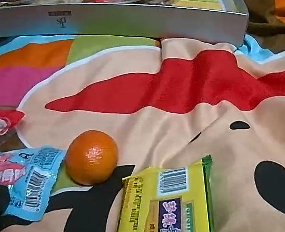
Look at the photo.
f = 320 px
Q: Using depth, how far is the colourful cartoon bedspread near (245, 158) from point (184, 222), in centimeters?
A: 6.7 centimeters
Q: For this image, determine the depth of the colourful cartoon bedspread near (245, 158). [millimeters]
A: 178 millimeters
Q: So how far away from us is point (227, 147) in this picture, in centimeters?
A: 19.2 centimeters
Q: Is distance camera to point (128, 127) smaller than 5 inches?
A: no
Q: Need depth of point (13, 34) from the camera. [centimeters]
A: 32.0 centimeters
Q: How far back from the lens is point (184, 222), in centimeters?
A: 13.1 centimeters
